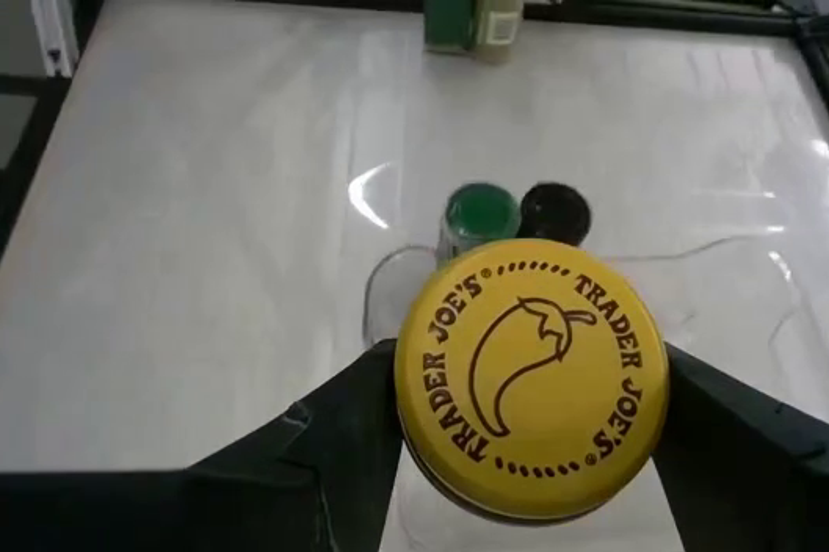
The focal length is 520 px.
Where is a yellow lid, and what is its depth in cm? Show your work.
Pixel: (533, 355)
Edges: (531, 240), (531, 519)
Span in pixels = 519 - 240 = 279 px
Actual span ≈ 4.9 cm
Distance from the camera = focal length * actual span / span in pixels = 520 * 4.9 / 279 = 9.1 cm
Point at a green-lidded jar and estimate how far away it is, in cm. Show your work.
Pixel: (480, 220)
Edges: (441, 229), (515, 201)
Span in pixels = sqrt((515 - 441)^2 + (229 - 201)^2) = 79 px
Actual span ≈ 4.8 cm
Distance from the camera = focal length * actual span / span in pixels = 520 * 4.8 / 79 = 31.6 cm
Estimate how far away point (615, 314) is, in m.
0.09
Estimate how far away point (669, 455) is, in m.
0.09
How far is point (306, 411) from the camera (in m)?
0.07
